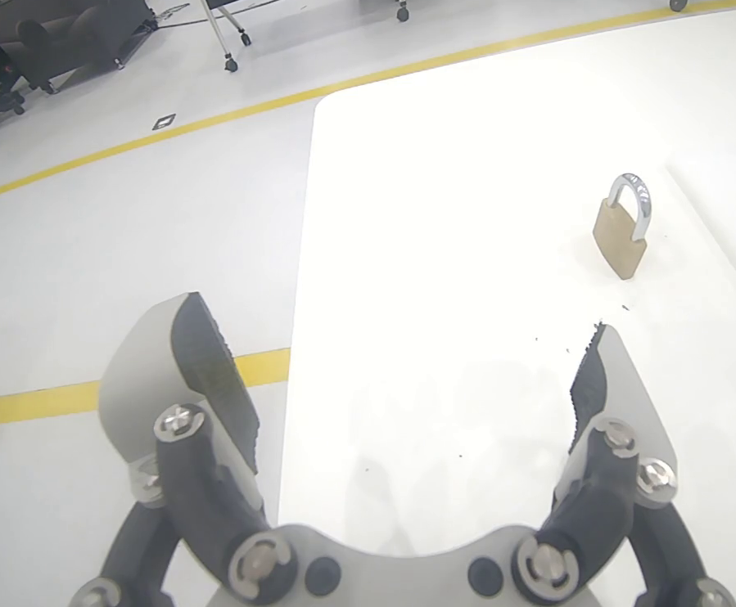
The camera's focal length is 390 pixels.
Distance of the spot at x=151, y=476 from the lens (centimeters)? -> Roughly 8.8 centimeters.
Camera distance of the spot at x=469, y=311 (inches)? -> Roughly 10.0 inches from the viewpoint.
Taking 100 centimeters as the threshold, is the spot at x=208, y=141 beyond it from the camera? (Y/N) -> Y
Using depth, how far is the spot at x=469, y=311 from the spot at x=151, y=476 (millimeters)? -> Roughly 204 millimeters in a straight line.
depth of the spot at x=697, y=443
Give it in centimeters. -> Estimated at 17.5 centimeters.
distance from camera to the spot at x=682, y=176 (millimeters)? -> I'd estimate 262 millimeters.
